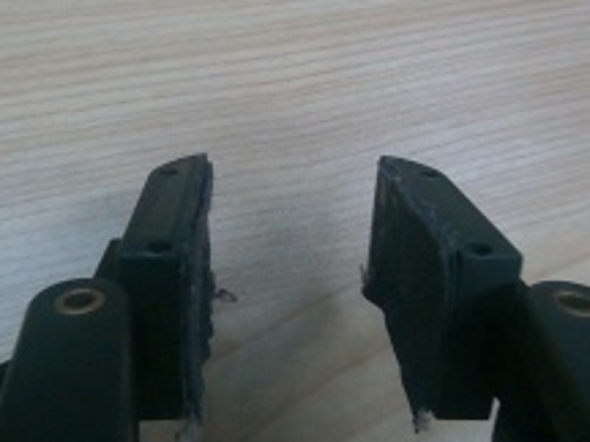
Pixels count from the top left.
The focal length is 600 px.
- Report the depth value at the surface at [460, 20]. I need it in inches. A rough figure will do.
- The range from the camera to the surface at [460, 20] is 6 in.
- Quick one: depth of the surface at [495, 366] in inches? A rough figure will do.
- The distance between the lens and the surface at [495, 366] is 3 in.
- Tell me the distance between the camera and the surface at [397, 429]. I need it in inches. A rough figure will do.
- The depth at the surface at [397, 429] is 4 in.
- Under 6 in from the camera, the surface at [381, 361]?
- Yes
- depth check: the surface at [83, 274] beyond the surface at [312, 85]?
- No
